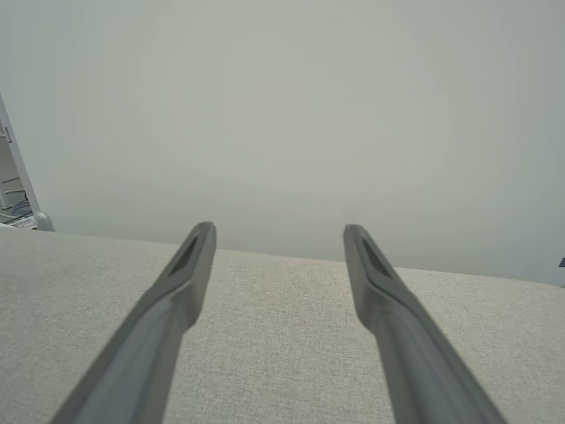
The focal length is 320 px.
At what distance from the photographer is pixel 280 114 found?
55.9cm

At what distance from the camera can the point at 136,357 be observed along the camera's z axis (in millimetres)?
64

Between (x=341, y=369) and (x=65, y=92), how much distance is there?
2.259ft

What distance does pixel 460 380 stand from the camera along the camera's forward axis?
0.200 ft

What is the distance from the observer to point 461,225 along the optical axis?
23.83 inches

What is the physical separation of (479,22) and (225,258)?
494 mm

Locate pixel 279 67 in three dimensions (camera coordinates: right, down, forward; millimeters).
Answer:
(-5, -238, 522)

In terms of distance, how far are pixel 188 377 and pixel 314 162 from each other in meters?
0.417

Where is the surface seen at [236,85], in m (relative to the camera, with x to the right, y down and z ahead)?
(-0.080, -0.219, 0.546)

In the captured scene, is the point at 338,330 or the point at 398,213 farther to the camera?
the point at 398,213

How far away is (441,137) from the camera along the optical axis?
0.537 m

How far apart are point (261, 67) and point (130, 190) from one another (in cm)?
39.3

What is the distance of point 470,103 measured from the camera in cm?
50.5

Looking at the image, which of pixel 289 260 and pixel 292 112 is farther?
pixel 292 112

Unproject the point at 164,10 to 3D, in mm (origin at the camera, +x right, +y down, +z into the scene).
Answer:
(-193, -331, 503)

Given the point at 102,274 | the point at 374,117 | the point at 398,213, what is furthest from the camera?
the point at 398,213

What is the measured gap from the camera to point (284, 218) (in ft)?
2.160

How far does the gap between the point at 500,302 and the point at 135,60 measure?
66.7 centimetres

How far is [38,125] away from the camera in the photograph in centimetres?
65.3

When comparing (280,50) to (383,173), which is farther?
(383,173)

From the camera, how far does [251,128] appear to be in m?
0.579

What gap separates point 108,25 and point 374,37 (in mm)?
449

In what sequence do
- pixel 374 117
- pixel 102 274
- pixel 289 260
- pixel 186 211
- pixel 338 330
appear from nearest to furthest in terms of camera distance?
pixel 338 330 → pixel 102 274 → pixel 289 260 → pixel 374 117 → pixel 186 211
